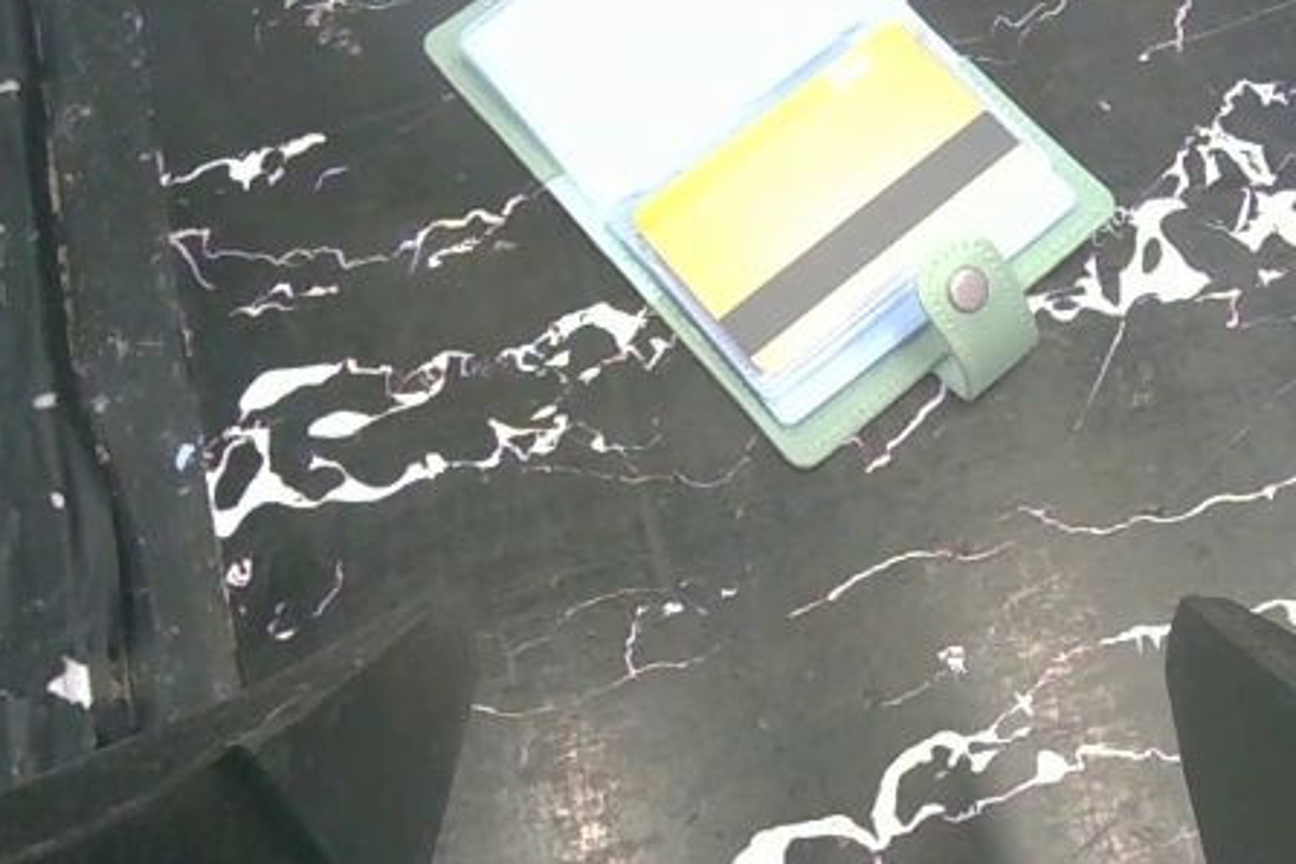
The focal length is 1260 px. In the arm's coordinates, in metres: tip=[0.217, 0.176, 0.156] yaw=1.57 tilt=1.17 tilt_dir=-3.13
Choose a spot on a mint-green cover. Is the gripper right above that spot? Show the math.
Mint-green cover: pixel (801, 442)
Going straight down, the gripper lands at: (841, 731)
Gap right in the image ~ -0.008 m
Gap up in the image ~ 0.067 m
Image right, in the arm's axes = (cos(yaw), sin(yaw)) = (cos(1.57), sin(1.57)) = (0.001, 1.000)
Image up, in the arm's axes = (-sin(yaw), cos(yaw)) = (-1.000, 0.001)
Move = gap right * image right + gap up * image up = -0.008 * (0.001, 1.000) + 0.067 * (-1.000, 0.001) = (-0.067, -0.008) m
Target = tip + move = (0.217, 0.176) + (-0.067, -0.008) = (0.150, 0.168) m
Distance to move = sqrt((-0.067)**2 + (-0.008)**2) = 0.067 m
Lined up (within 0.02 m)? 0.067 >= 0.02, so no
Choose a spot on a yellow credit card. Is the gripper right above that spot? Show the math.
Yellow credit card: pixel (879, 166)
Going straight down, the gripper lands at: (841, 731)
Gap right in the image ~ 0.012 m
Gap up in the image ~ 0.135 m
Image right, in the arm's axes = (cos(yaw), sin(yaw)) = (cos(1.57), sin(1.57)) = (0.001, 1.000)
Image up, in the arm's axes = (-sin(yaw), cos(yaw)) = (-1.000, 0.001)
Move = gap right * image right + gap up * image up = 0.012 * (0.001, 1.000) + 0.135 * (-1.000, 0.001) = (-0.135, 0.012) m
Target = tip + move = (0.217, 0.176) + (-0.135, 0.012) = (0.082, 0.188) m
Distance to move = sqrt((-0.135)**2 + 0.012**2) = 0.136 m
Lined up (within 0.02 m)? 0.136 >= 0.02, so no
